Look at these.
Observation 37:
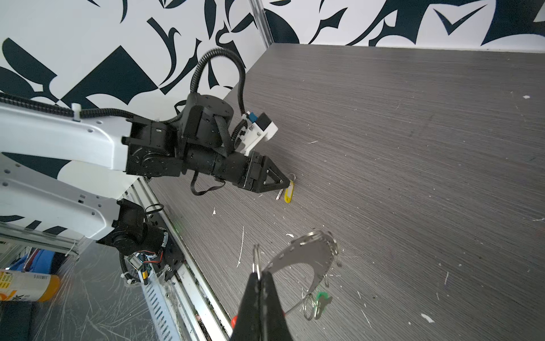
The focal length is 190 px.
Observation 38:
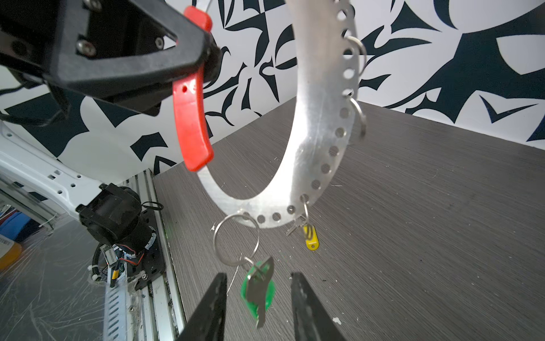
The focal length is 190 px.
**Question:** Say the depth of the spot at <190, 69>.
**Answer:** 9.8 centimetres

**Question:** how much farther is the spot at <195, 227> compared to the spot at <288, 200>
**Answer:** 35.2 centimetres

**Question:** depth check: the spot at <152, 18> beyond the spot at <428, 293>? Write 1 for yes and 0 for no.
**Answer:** 0

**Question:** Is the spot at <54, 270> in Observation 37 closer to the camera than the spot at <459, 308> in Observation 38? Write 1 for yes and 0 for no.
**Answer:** 0

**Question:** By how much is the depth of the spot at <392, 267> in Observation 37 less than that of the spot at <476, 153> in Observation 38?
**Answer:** 11.9 centimetres

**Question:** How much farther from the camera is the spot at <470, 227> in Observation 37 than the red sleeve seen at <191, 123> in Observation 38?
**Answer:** 17.1 centimetres

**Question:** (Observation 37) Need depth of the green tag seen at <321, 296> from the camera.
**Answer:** 30.4 centimetres

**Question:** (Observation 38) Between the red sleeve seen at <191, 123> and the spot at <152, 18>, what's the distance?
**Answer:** 5.4 centimetres

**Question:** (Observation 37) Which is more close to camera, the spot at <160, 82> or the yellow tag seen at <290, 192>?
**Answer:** The yellow tag seen at <290, 192>

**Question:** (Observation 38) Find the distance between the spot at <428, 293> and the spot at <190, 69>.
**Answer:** 37.8 centimetres

